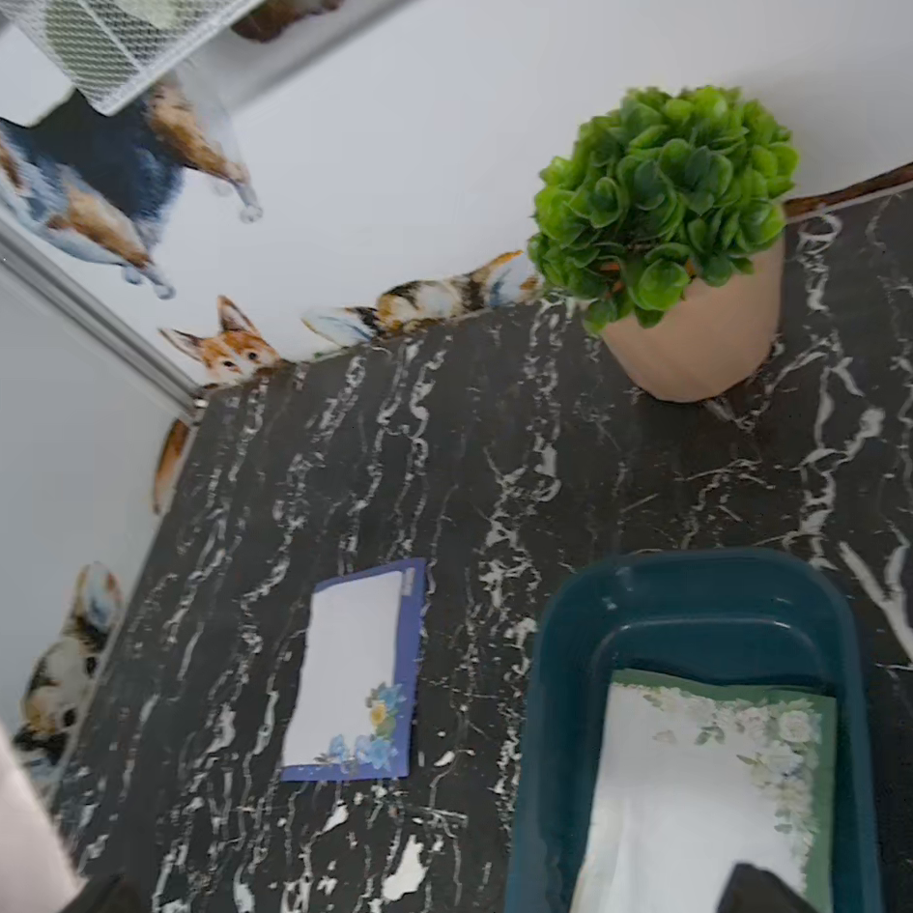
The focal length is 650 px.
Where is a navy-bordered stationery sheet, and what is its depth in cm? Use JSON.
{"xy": [354, 672], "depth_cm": 53.5}
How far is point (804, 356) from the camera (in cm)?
44.7
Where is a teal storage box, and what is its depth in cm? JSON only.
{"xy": [690, 586], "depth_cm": 38.8}
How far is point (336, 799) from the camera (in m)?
0.496
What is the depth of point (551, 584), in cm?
47.6
